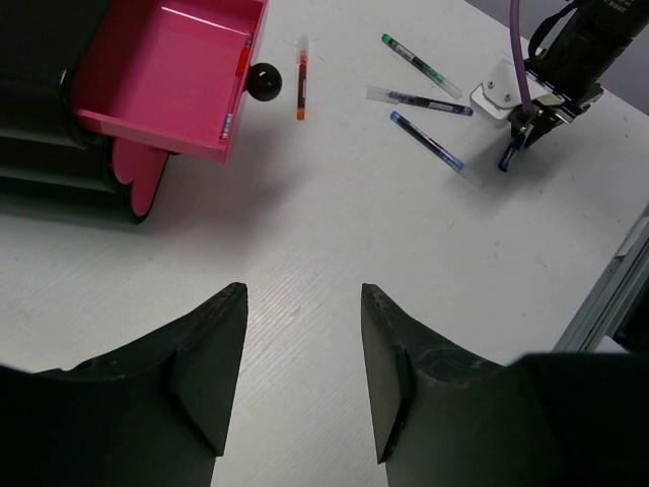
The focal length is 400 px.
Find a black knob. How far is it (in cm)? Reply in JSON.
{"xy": [265, 78], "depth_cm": 31.9}
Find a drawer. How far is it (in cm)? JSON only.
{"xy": [160, 78], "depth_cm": 32.4}
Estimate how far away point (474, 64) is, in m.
0.559
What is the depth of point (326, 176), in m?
0.458
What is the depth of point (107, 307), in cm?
37.4
